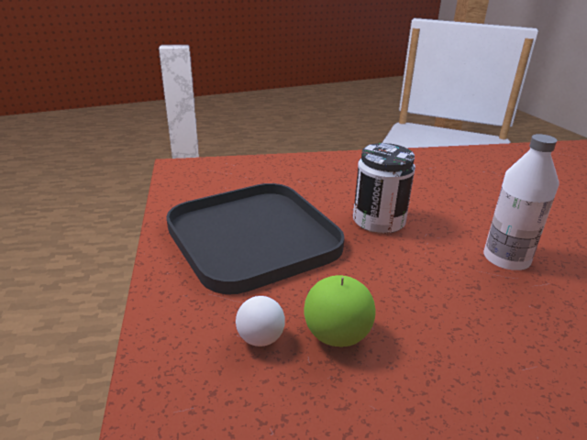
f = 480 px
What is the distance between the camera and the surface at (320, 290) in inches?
Around 21.2 inches.
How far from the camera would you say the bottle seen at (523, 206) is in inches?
Around 25.3 inches.
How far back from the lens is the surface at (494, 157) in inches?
Around 40.9 inches.
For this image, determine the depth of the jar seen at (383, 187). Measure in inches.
Around 28.3 inches.
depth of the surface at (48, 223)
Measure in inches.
Around 82.0 inches.
